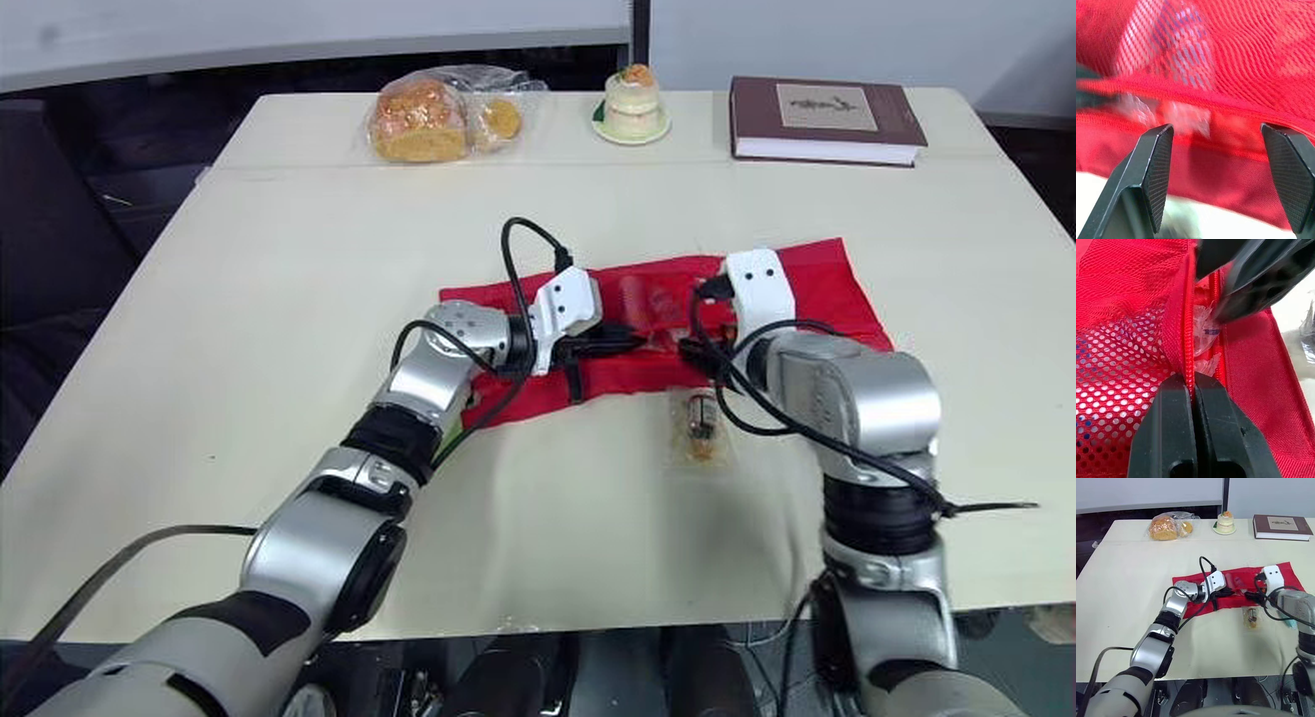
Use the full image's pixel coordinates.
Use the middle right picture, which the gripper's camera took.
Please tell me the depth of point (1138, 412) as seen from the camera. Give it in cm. Looks like 9.7 centimeters.
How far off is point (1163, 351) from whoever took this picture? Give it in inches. Approximately 4.5 inches.
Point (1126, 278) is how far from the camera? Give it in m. Estimated at 0.169 meters.
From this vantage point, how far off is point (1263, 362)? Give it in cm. Around 13.5 centimeters.
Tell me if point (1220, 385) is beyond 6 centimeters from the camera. Yep
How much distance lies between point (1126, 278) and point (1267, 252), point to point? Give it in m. About 0.101 meters.
